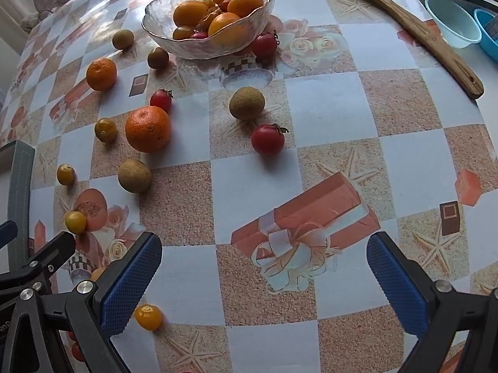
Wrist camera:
Ignore everything else; how wide is the red tomato at 268,138 in mm? -> around 23 millimeters
If I drew a straight line from the long wooden stick at 429,36 to the red tomato at 268,138, how long would it be in mm? -> around 202 millimeters
How far off is the red tomato at 268,138 from whoever took this picture in mm? -> around 164 millimeters
